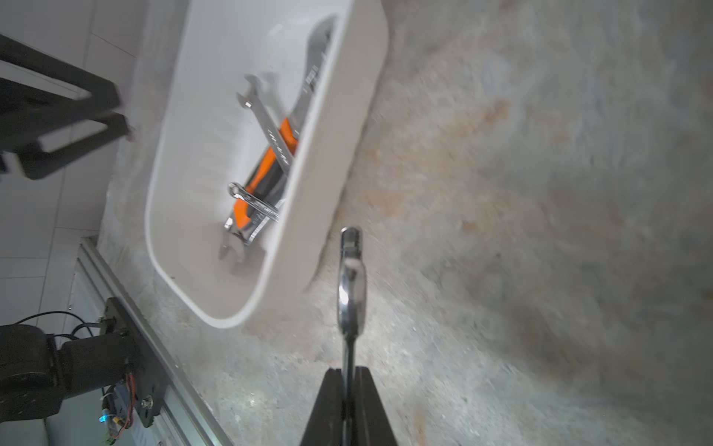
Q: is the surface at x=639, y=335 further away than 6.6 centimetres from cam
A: Yes
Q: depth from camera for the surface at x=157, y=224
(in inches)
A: 8.5 inches
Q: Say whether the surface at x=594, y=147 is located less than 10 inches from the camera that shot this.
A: Yes
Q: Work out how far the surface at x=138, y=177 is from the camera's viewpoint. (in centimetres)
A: 41.6 centimetres
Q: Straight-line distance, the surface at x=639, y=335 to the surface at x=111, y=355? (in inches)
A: 20.2 inches
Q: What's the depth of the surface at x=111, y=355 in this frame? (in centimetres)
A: 33.3 centimetres
